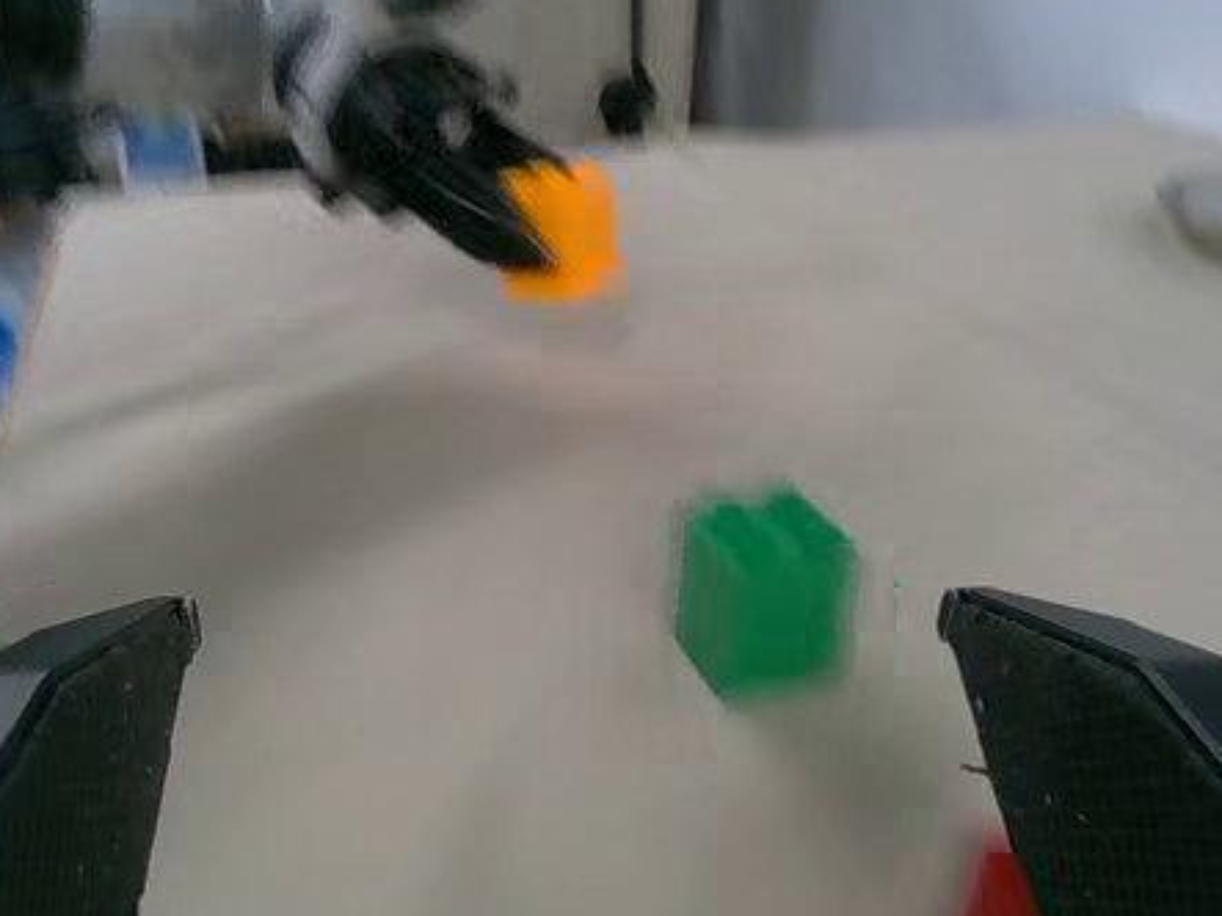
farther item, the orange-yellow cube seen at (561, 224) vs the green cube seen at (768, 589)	orange-yellow cube
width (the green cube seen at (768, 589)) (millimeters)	45
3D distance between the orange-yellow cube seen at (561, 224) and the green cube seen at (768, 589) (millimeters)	202
